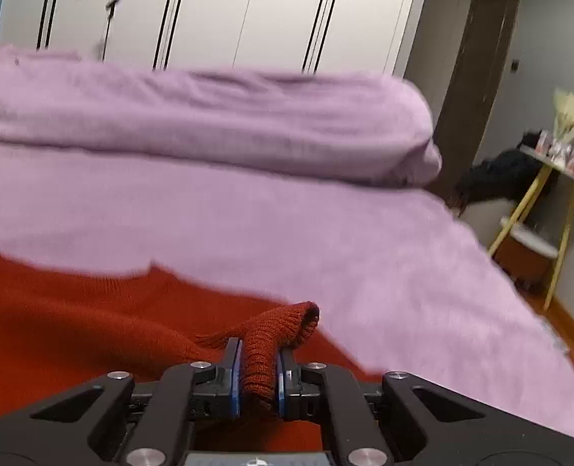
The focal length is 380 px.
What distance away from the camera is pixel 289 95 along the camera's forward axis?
0.741m

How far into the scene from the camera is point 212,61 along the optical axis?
183.3 centimetres

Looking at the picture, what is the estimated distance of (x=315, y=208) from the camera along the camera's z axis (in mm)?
521

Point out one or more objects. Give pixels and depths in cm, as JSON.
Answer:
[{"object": "rolled lilac duvet", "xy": [152, 119], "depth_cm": 56.9}]

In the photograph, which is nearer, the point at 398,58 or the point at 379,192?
the point at 379,192

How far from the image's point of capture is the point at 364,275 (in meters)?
0.374

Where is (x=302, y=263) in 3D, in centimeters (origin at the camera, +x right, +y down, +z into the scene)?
(1.6, 3.0, 37.1)

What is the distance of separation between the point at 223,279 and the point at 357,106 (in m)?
0.517

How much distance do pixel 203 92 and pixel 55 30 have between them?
173.2 centimetres

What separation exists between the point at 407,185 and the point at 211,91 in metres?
0.471

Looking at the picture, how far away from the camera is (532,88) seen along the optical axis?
205.9cm

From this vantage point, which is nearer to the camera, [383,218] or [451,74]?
[383,218]

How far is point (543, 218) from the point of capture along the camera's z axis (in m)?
1.791

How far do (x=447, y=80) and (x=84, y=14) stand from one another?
126.59 inches

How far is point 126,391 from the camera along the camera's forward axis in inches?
3.05

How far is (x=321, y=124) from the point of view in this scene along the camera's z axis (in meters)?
0.658

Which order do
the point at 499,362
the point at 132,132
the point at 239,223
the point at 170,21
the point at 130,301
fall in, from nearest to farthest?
the point at 130,301
the point at 499,362
the point at 239,223
the point at 132,132
the point at 170,21

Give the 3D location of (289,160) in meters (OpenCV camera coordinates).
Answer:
(0.005, -0.122, 0.620)
